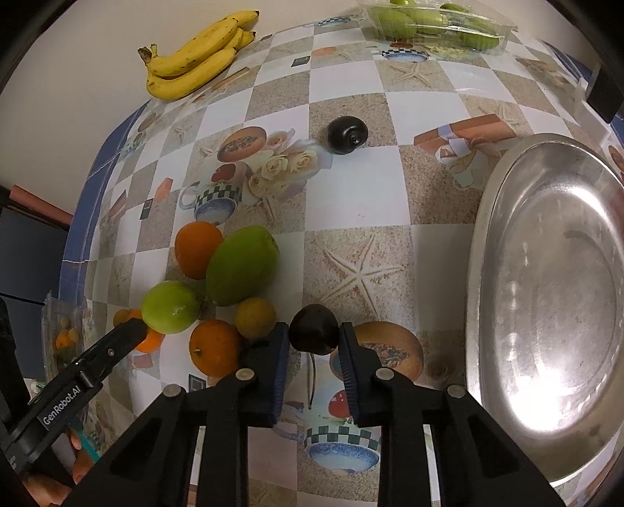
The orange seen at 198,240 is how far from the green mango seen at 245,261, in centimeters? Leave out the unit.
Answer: 4.2
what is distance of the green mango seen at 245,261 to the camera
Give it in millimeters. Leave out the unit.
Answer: 125
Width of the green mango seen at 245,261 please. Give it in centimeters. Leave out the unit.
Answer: 3.5
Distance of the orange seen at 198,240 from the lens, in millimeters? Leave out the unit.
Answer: 140
